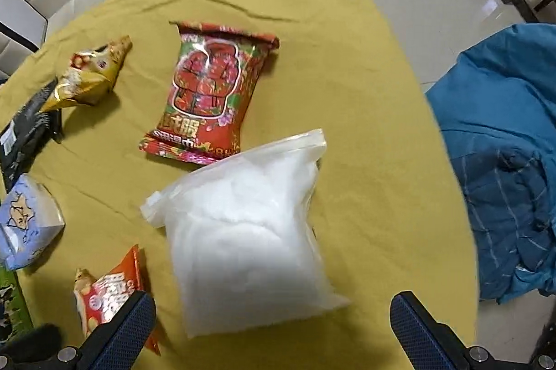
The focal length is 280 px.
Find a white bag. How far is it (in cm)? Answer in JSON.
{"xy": [252, 236], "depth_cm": 15.1}
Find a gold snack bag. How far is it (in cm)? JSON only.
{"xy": [91, 74], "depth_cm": 17.7}
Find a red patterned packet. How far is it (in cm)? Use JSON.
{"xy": [209, 93], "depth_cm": 17.1}
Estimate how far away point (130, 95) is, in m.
0.200
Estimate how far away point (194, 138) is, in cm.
17.8
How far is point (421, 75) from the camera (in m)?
0.844
